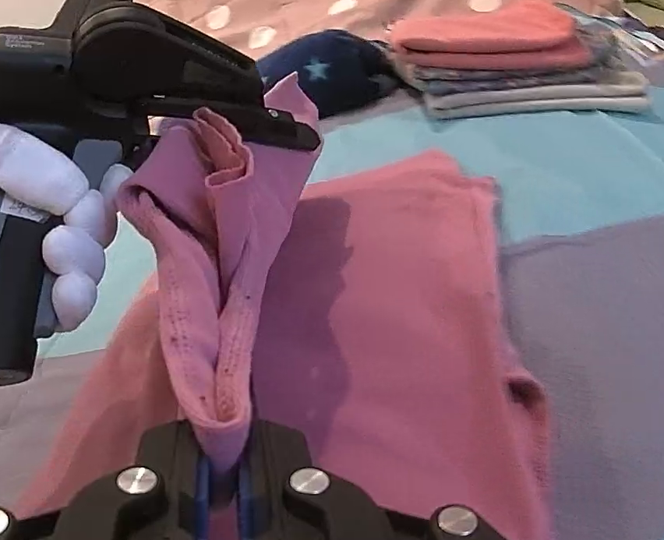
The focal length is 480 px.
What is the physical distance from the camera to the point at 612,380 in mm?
172

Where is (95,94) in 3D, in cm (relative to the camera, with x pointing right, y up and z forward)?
(-9.1, 7.1, 16.4)

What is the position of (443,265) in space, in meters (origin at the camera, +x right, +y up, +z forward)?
(0.059, 0.002, 0.249)

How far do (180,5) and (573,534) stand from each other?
4.496 ft

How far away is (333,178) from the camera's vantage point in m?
0.384

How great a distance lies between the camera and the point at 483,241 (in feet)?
0.832

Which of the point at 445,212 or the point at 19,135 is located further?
the point at 445,212

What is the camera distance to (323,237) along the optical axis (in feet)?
0.997

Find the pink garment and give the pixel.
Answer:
(382, 333)

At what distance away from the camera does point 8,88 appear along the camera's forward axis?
14.0cm

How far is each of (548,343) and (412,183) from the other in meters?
0.161

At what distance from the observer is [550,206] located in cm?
27.8

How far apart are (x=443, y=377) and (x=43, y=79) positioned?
20.0cm

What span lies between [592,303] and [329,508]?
184mm

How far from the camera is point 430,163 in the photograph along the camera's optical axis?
350 mm

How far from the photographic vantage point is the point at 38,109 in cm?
15.4

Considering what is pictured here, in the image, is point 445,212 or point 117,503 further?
point 445,212
